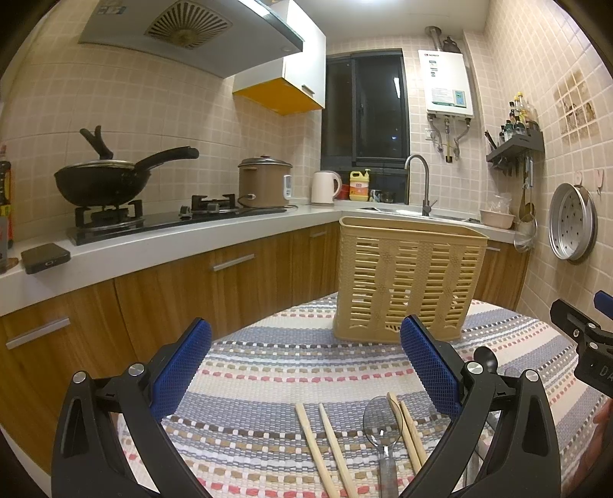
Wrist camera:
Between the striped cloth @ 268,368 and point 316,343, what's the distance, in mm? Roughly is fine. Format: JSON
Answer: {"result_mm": 72}
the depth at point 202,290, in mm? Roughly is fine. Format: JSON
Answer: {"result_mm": 491}
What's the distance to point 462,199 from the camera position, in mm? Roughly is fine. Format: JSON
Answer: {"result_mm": 1345}
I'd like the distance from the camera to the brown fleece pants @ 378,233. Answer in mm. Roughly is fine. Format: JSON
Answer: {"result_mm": null}
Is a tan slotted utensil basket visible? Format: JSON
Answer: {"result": true}
